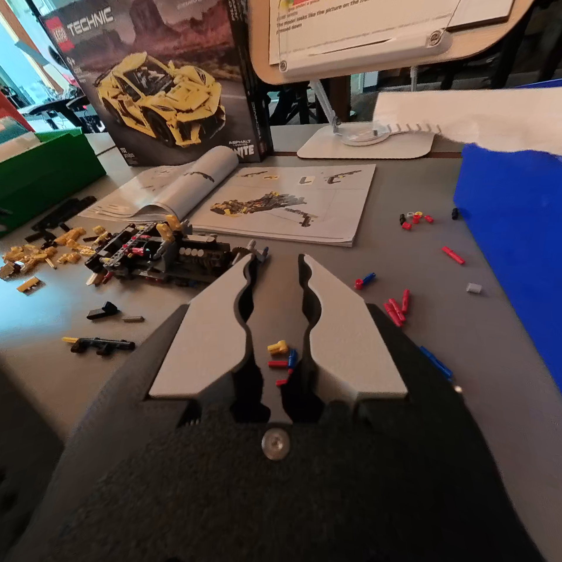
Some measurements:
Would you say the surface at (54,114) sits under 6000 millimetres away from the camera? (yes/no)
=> yes
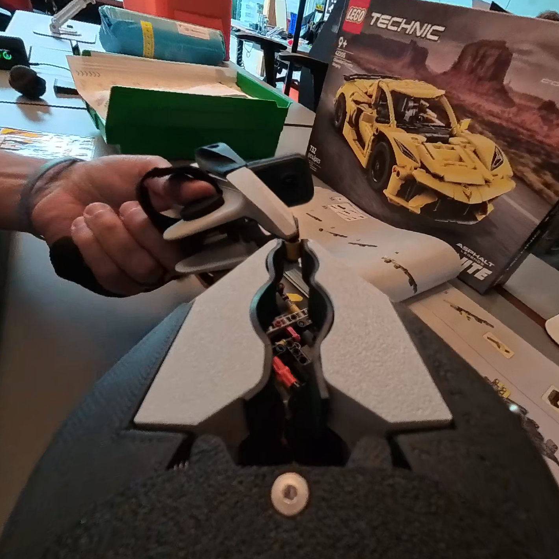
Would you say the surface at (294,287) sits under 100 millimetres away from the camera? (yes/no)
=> no
